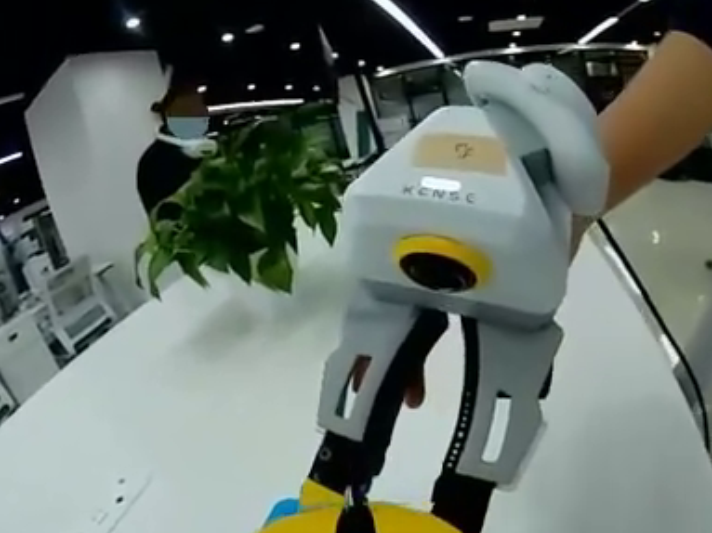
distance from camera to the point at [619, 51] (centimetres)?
428.8 centimetres
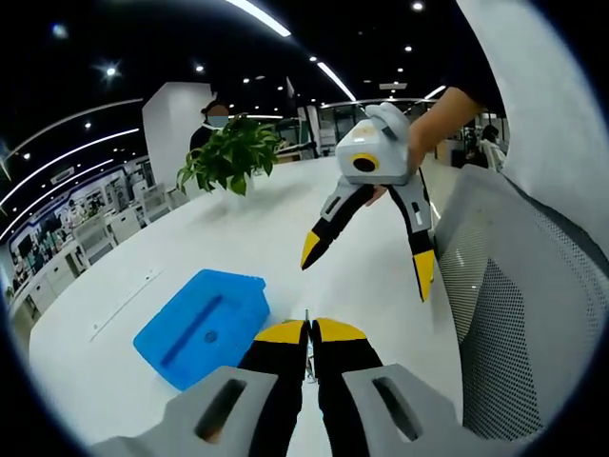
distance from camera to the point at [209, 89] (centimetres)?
279.5 centimetres
